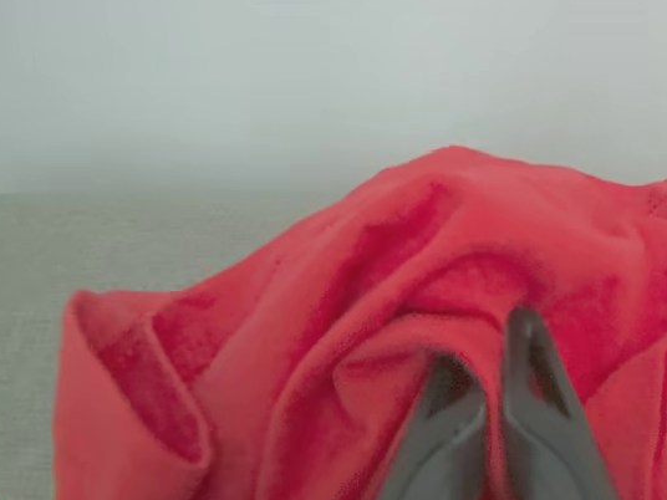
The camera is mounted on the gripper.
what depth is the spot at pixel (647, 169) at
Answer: 49.6 centimetres
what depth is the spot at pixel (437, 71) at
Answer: 45.7 centimetres
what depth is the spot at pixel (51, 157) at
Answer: 55.2 centimetres
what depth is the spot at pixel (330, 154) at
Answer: 52.3 centimetres
